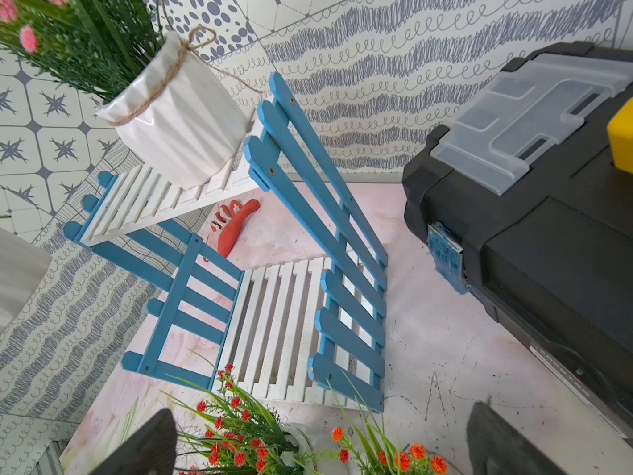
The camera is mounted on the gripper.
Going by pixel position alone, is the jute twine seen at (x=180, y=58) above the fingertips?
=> yes
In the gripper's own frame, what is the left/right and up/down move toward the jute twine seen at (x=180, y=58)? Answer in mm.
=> 102 millimeters to the left, then 108 millimeters up
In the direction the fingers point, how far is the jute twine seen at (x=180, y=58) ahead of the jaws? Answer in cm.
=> 18.9 centimeters
